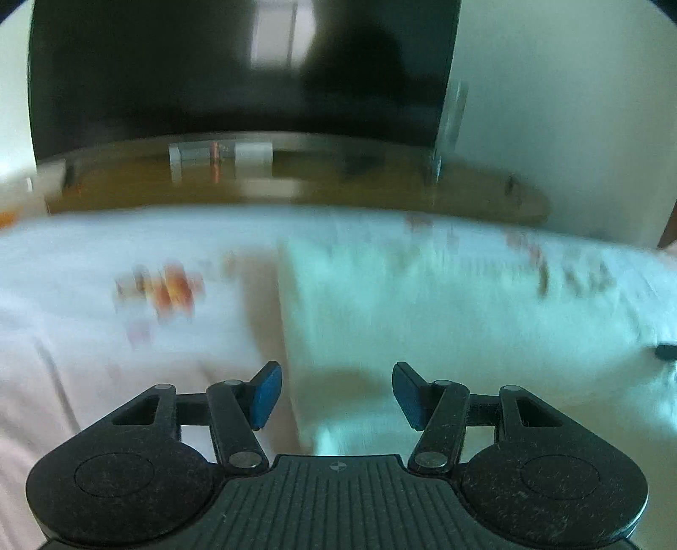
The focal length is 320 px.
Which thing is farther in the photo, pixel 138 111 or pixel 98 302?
pixel 138 111

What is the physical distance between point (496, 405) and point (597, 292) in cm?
29.2

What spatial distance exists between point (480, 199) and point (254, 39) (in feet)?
2.11

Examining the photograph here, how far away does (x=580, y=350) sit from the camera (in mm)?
188

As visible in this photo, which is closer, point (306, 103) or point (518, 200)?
point (306, 103)

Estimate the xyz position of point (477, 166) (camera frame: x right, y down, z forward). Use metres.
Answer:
(0.475, -0.430, 0.945)

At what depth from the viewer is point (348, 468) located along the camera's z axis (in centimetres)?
6.0

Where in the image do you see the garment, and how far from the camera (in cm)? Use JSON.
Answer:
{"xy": [444, 304], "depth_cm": 21.0}

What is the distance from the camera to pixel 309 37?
51.0 centimetres

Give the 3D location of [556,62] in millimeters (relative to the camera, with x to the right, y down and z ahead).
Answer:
(763, -806, 680)

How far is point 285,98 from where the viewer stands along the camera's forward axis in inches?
23.66

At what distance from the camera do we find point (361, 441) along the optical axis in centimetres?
12.7

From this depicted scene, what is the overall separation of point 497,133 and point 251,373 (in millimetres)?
1101

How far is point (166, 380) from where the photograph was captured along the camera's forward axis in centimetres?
13.7

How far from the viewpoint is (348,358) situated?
164 millimetres

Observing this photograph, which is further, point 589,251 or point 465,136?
point 465,136

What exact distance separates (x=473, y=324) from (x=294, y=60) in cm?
65.2

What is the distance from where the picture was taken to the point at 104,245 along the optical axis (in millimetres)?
217
